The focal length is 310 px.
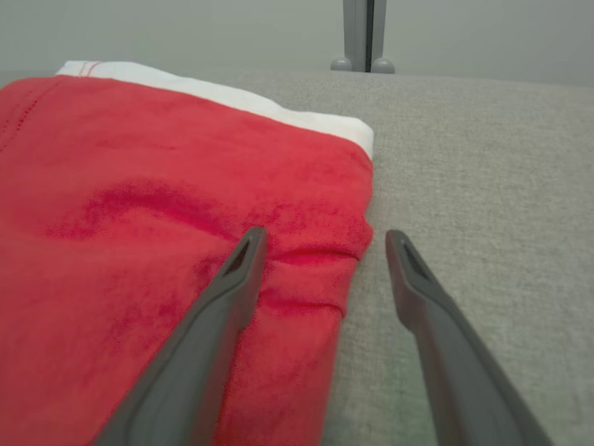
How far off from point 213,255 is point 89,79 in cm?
11.4

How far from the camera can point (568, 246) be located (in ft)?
0.371

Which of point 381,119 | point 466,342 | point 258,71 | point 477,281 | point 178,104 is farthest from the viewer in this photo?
point 258,71

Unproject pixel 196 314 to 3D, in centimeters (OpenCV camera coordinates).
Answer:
(-2.4, 2.1, 7.4)

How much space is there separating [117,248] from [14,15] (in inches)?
33.25

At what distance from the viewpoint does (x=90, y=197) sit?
0.112 m

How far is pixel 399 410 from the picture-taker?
9.0 centimetres

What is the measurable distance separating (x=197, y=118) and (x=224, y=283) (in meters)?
0.082

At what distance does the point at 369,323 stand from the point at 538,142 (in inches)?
5.74

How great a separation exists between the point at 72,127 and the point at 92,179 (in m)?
0.034

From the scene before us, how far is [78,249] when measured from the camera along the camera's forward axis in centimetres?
10.5

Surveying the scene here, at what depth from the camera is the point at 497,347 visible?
9.6 cm

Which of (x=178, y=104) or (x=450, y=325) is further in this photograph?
(x=178, y=104)

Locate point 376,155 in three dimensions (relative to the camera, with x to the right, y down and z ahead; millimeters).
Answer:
(43, -37, 161)

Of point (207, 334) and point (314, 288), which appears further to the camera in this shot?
point (314, 288)

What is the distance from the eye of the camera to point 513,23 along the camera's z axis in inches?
14.68

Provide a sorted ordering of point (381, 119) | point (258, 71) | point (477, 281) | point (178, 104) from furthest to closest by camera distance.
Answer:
point (258, 71)
point (381, 119)
point (178, 104)
point (477, 281)

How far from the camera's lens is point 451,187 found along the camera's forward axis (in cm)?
14.1

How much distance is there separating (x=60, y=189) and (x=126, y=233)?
0.033 metres

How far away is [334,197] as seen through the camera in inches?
4.43

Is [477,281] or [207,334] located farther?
[477,281]

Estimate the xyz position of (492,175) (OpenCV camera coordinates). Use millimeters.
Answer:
(99, -24, 142)

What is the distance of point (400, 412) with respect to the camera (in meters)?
0.090
